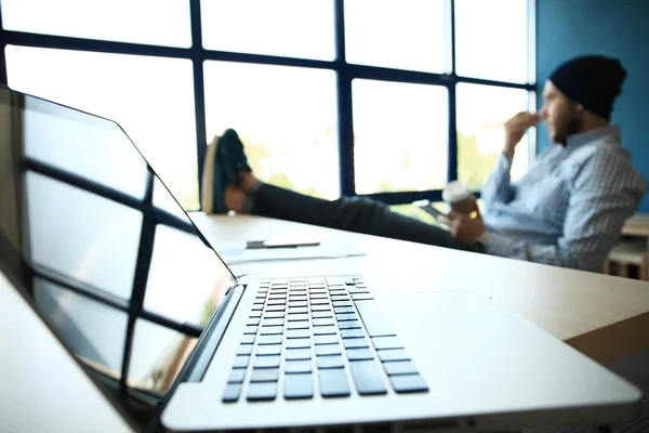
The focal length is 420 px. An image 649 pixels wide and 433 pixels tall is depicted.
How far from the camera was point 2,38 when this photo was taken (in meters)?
1.66

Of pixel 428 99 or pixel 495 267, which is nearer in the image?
pixel 495 267

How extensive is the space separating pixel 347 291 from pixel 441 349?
0.17 m

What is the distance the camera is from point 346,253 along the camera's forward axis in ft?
2.21

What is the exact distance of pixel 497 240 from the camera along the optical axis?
122cm

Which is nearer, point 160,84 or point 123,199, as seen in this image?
point 123,199

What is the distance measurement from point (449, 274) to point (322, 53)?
6.79ft

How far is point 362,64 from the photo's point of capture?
2.42 metres

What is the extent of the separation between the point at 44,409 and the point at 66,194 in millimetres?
175

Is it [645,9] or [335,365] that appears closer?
[335,365]

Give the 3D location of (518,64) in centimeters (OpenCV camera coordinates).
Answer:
(142, -111, 310)

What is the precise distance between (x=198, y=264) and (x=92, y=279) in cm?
18

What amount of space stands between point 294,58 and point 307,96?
211 millimetres

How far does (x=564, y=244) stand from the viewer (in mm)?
1168

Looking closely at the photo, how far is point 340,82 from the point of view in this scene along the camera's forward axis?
2.37 meters

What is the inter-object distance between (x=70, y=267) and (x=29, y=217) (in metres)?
0.03

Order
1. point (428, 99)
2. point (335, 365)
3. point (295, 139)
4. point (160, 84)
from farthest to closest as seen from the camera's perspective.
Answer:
point (428, 99) > point (295, 139) > point (160, 84) > point (335, 365)

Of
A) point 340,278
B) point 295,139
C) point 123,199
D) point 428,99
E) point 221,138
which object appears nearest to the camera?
point 123,199

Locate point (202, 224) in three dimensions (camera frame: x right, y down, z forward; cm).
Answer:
(-34, 2, 118)

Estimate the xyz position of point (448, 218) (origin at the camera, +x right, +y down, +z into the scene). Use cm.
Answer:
(37, 0, 127)

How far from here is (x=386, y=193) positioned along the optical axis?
2561 mm

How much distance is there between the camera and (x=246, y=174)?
150 cm

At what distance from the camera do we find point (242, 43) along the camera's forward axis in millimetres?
2127
